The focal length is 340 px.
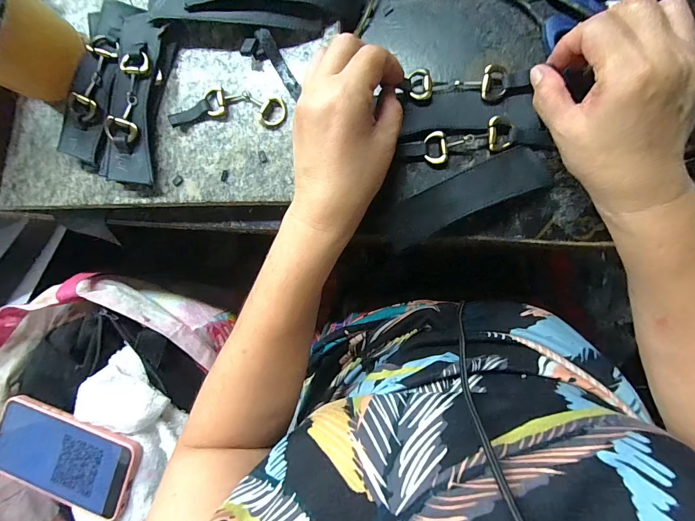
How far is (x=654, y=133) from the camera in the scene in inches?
7.96

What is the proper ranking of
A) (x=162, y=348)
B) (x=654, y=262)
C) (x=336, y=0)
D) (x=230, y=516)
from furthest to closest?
1. (x=162, y=348)
2. (x=336, y=0)
3. (x=654, y=262)
4. (x=230, y=516)

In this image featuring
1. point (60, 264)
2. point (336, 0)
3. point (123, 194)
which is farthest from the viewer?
point (60, 264)

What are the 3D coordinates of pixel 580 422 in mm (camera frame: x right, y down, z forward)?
(132, 92, 193)

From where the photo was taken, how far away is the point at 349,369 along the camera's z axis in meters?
0.311

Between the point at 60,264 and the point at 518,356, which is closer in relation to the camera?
the point at 518,356

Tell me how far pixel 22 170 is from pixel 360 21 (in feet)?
1.087

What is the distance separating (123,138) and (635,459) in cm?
39.2

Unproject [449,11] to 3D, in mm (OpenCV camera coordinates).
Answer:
(83, -202, 276)

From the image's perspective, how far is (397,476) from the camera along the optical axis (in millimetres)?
185

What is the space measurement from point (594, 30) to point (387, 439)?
0.275m

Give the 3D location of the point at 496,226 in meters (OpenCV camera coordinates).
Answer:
(0.117, -0.027, 0.268)

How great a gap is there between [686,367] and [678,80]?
0.185 meters

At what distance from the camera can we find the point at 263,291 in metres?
0.249

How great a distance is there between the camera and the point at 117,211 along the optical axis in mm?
313

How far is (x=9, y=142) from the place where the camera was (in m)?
0.311

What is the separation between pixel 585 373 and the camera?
0.284m

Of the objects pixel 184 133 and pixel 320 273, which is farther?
pixel 184 133

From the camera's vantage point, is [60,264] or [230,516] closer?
[230,516]

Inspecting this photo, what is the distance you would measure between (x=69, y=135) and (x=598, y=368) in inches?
19.28

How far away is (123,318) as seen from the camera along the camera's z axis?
1.205 feet

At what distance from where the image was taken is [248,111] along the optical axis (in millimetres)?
281

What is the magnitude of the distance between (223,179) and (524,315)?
29.3 cm
